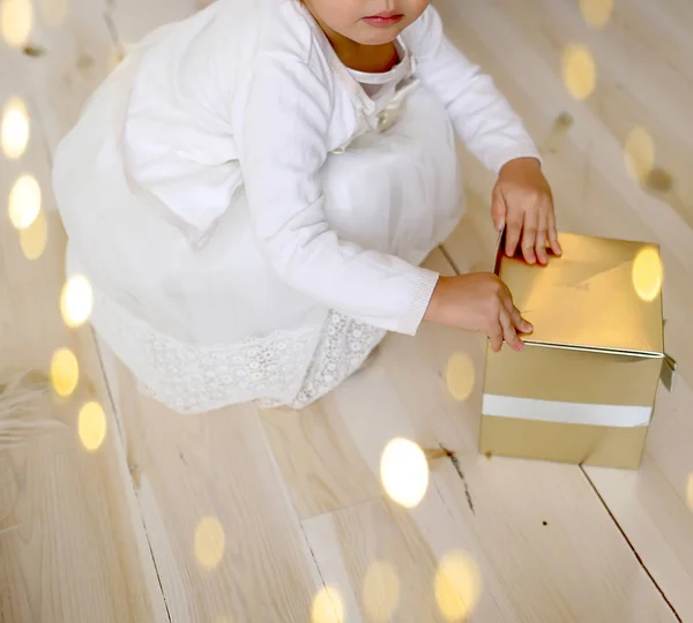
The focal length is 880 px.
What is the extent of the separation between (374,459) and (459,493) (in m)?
0.11

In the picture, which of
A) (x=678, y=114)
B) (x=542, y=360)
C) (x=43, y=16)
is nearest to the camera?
(x=542, y=360)

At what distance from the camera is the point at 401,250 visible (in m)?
1.08

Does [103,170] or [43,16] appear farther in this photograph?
[43,16]

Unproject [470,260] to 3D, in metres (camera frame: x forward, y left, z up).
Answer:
(1.24, -0.18, 0.07)

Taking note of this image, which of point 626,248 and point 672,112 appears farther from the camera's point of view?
point 672,112

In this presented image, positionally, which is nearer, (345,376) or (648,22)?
(345,376)

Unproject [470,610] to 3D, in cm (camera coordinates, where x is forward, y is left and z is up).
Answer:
(89, -13, -30)

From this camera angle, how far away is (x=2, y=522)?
0.98 metres

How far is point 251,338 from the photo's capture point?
1014mm

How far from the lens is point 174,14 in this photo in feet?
5.79

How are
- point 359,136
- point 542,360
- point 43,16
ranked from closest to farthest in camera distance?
point 542,360 < point 359,136 < point 43,16

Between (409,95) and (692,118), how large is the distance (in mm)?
618

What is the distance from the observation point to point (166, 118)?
96 centimetres

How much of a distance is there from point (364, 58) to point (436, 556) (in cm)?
55

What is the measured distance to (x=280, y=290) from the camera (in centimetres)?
97

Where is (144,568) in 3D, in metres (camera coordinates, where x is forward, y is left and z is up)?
(0.94, 0.22, -0.28)

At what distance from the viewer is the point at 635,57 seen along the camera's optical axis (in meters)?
1.58

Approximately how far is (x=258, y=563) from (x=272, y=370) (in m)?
0.22

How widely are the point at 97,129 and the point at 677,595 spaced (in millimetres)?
821

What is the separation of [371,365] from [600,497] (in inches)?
12.8

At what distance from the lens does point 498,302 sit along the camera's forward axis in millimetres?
829

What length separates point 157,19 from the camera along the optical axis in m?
1.76
